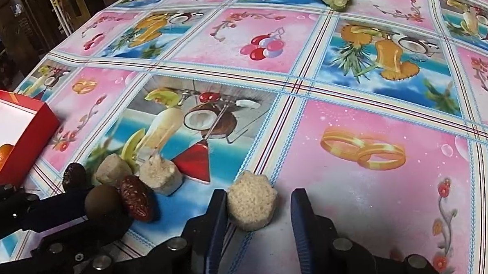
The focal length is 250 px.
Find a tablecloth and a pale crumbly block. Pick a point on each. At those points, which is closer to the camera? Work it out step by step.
Tablecloth: at (384, 117), depth ≈ 15.5 cm
Pale crumbly block: at (252, 206), depth ≈ 11.1 cm
Compare the depths: 11.1 < 15.5
Answer: pale crumbly block
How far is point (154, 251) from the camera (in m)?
0.071
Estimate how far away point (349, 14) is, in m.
0.261
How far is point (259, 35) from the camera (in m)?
0.242
